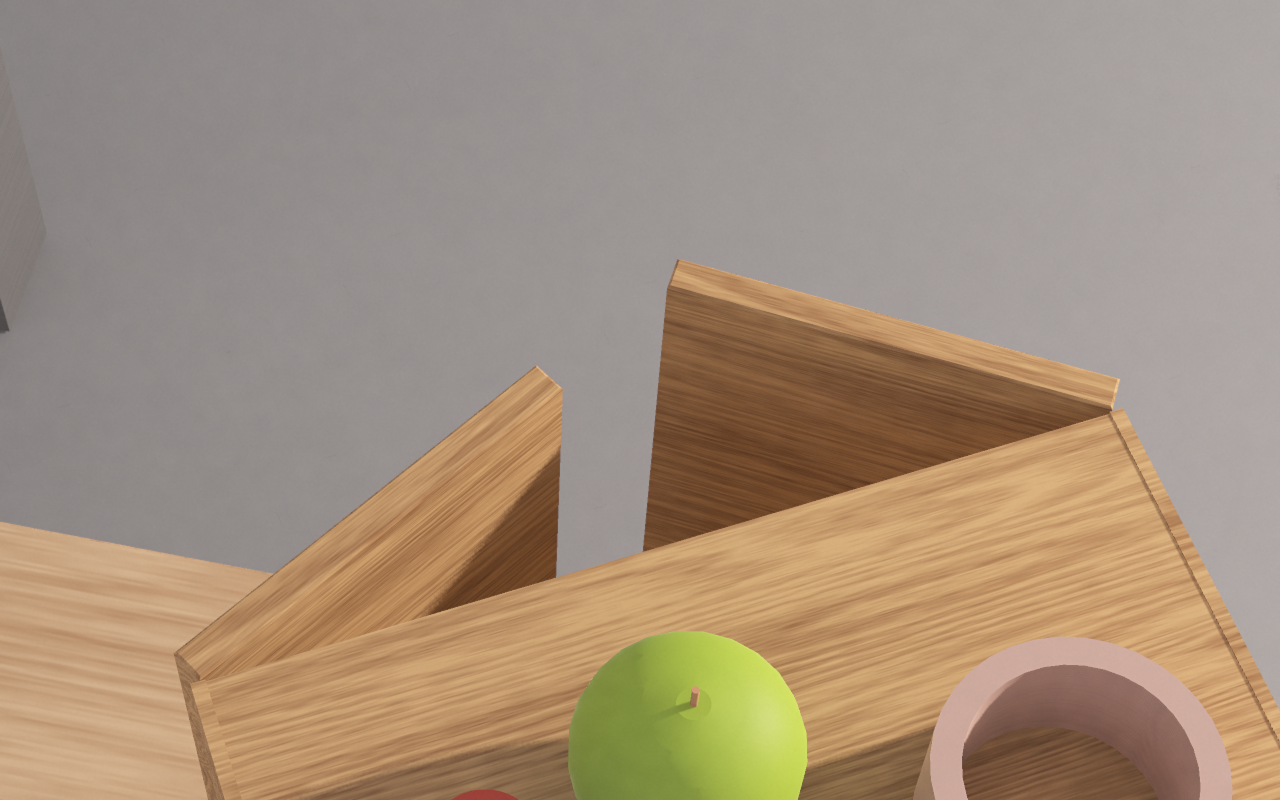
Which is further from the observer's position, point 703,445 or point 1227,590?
point 1227,590

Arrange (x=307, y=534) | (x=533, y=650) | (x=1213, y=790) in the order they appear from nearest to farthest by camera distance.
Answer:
(x=1213, y=790)
(x=533, y=650)
(x=307, y=534)

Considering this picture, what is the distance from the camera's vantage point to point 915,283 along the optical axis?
2.41 meters

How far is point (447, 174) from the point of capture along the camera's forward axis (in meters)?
2.45

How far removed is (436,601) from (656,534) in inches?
6.46

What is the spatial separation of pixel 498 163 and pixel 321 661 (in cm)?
156.1

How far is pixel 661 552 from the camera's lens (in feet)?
3.12

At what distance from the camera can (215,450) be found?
2.29 meters

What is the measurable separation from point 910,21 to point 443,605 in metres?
1.62

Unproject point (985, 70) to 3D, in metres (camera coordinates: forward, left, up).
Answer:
(2.535, -0.322, 0.307)

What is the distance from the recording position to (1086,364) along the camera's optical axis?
7.774 ft

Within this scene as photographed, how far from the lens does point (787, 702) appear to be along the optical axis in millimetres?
860

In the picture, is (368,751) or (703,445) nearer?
(368,751)

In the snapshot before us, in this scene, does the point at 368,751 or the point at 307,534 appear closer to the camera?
the point at 368,751

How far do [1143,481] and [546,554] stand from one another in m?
0.25

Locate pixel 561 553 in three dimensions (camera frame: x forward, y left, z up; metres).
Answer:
(2.250, 0.065, -0.127)

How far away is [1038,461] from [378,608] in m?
0.24

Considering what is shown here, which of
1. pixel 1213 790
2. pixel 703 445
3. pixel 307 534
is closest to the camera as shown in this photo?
pixel 1213 790

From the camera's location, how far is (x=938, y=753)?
0.86m

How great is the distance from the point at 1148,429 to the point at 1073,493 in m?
1.40

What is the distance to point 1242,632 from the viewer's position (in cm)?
223.9

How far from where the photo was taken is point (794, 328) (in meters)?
1.01

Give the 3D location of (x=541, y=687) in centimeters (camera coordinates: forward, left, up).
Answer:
(92.2, 3.3, -9.7)
